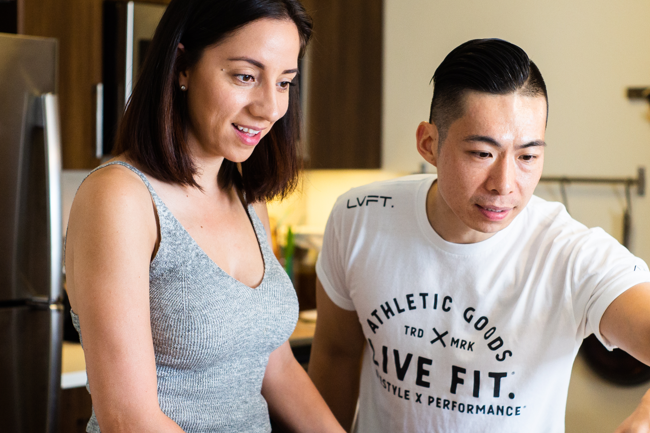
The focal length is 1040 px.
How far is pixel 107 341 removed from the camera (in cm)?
130

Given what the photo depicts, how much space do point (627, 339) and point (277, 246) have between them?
97.6 inches

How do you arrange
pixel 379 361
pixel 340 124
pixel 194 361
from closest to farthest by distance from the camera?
pixel 194 361, pixel 379 361, pixel 340 124

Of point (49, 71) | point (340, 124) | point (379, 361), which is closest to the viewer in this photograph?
point (379, 361)

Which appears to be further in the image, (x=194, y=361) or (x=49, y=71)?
(x=49, y=71)

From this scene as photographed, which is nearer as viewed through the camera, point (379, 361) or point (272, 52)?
point (272, 52)

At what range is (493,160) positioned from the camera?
5.00 feet

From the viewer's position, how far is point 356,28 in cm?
390

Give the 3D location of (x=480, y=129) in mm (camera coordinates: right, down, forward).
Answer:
(229, -129, 1528)

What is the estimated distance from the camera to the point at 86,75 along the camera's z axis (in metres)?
3.04

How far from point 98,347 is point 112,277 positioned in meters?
0.09

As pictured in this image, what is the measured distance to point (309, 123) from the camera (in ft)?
12.1

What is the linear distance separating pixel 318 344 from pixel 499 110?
0.61 meters

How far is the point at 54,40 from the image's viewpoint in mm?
2586

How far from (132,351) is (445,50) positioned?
2.78 m

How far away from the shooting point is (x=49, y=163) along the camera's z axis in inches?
97.9

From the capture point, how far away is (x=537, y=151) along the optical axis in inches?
60.4

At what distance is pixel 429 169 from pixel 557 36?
746 millimetres

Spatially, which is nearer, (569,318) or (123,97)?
(569,318)

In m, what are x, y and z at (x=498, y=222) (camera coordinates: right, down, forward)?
(0.26, 0.01, 1.55)

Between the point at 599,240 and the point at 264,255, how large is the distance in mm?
522

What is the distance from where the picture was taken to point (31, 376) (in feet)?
8.29

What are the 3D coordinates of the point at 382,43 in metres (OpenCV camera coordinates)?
(0.22, -0.67, 4.03)
